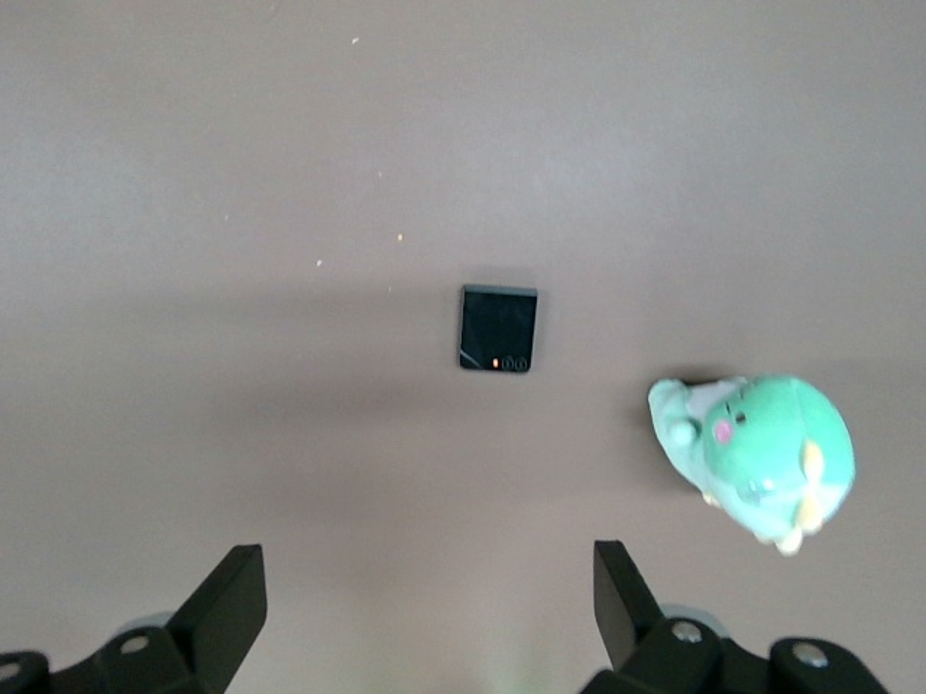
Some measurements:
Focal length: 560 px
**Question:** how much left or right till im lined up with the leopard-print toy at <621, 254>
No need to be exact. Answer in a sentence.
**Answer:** I don't see a leopard-print toy.

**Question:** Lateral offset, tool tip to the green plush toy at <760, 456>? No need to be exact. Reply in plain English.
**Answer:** 23 cm to the right to line up with the green plush toy at <760, 456>.

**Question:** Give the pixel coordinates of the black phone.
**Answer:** <497, 328>

